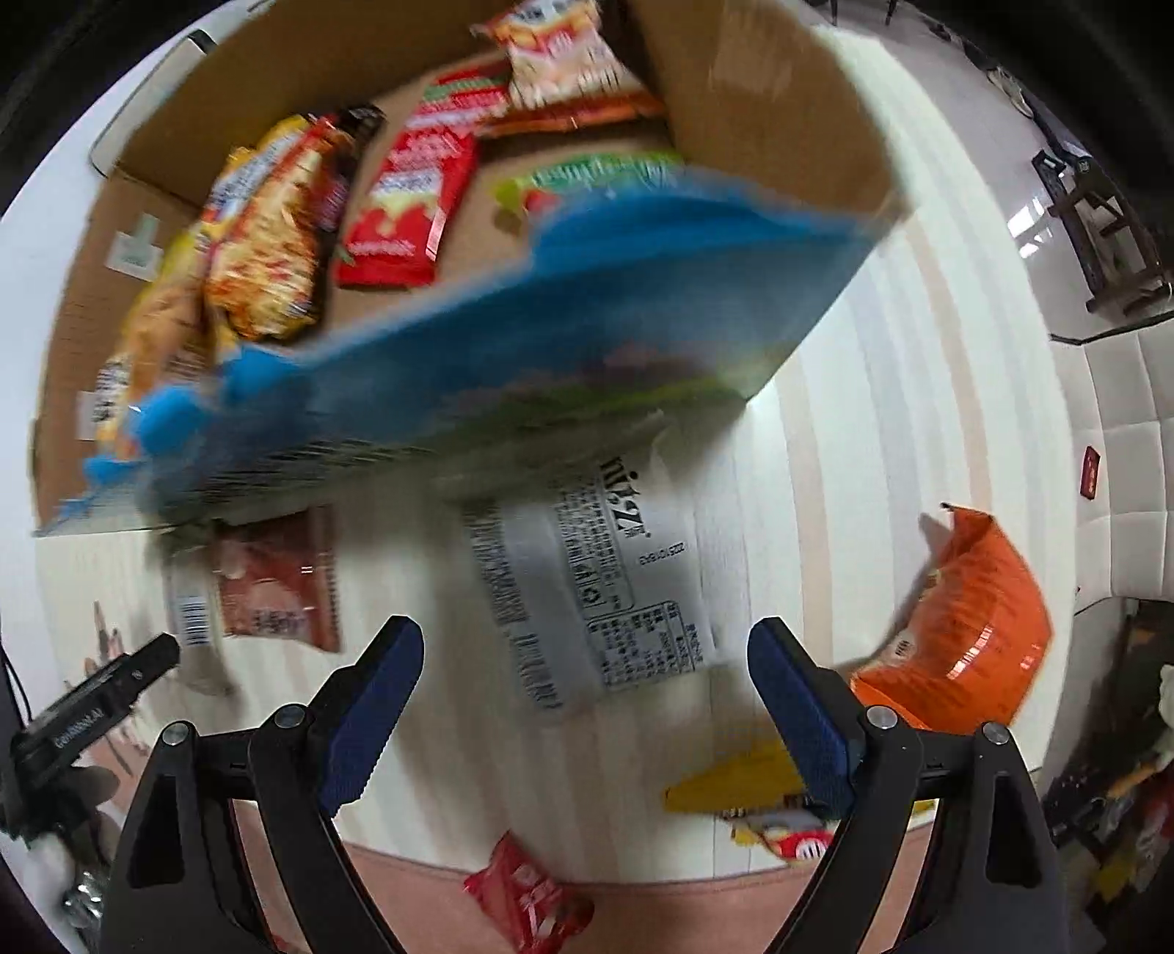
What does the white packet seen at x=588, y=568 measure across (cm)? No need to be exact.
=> 8 cm.
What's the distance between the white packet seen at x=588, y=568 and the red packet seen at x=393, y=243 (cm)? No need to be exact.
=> 16 cm.
